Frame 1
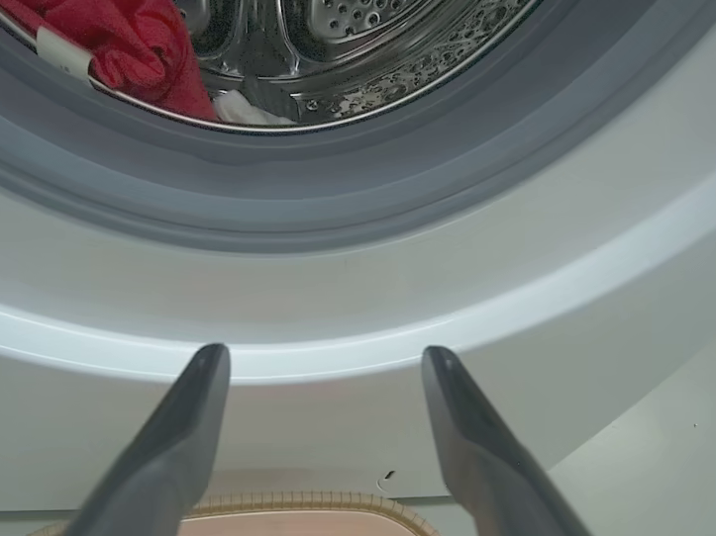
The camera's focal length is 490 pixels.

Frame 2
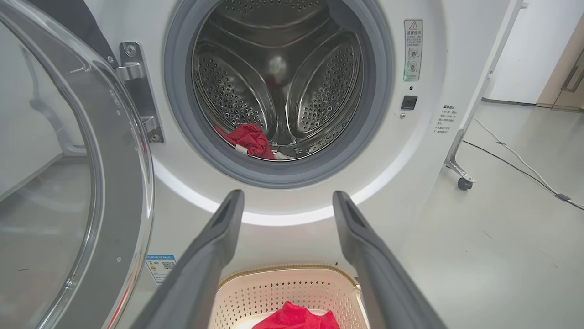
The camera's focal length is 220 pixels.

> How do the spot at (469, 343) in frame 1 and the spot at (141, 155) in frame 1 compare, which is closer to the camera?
The spot at (141, 155) in frame 1
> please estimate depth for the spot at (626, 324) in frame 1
0.259 m
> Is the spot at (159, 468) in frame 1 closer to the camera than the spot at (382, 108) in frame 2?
Yes
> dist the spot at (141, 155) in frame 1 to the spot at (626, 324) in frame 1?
0.250 m
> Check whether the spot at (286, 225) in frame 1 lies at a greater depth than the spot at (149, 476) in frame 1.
Yes
